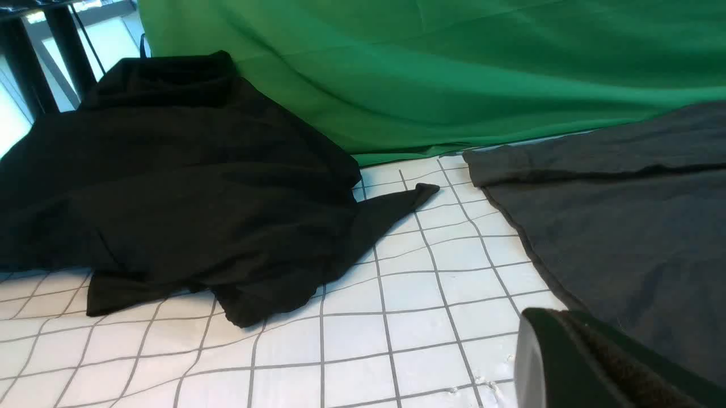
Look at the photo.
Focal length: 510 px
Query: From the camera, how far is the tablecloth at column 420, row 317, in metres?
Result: 0.379
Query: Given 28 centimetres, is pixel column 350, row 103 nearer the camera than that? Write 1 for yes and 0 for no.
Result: 0
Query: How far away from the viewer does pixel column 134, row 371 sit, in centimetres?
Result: 37.1
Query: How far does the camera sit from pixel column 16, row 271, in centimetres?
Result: 48.4
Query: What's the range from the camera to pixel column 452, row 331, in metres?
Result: 0.362
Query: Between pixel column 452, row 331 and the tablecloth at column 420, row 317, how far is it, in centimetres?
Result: 2.8
